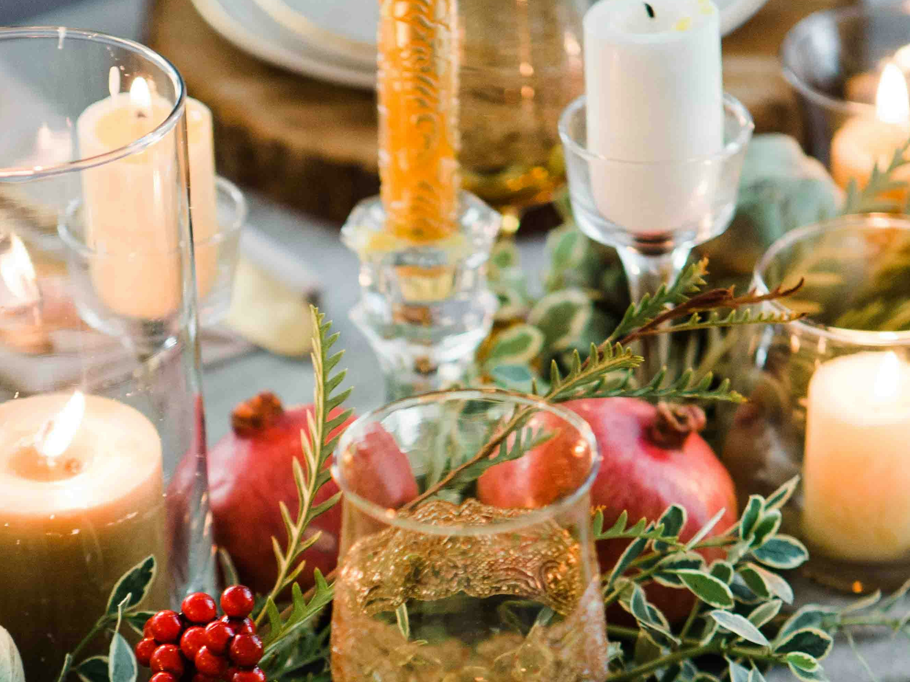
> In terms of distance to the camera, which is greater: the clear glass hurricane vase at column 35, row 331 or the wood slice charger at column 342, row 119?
The wood slice charger.
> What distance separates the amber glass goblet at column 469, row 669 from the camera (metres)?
0.798 m.
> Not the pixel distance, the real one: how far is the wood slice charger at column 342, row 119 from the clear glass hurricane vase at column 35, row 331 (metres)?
0.352 m.
